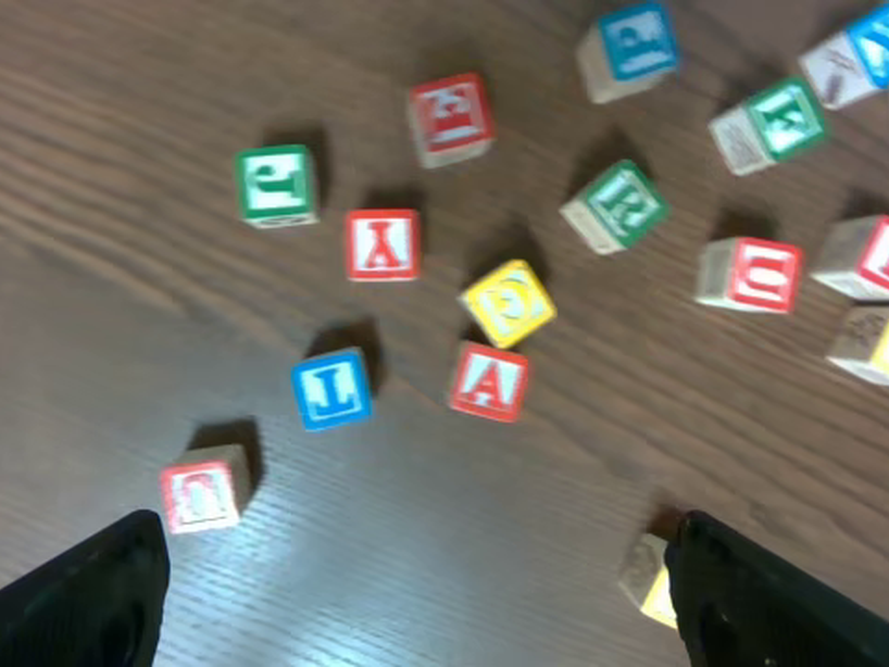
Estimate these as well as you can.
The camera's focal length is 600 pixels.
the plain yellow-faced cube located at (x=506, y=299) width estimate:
1.3 inches
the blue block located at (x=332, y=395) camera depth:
10.4 inches
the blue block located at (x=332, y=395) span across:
1.3 inches
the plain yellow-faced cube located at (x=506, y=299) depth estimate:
10.5 inches
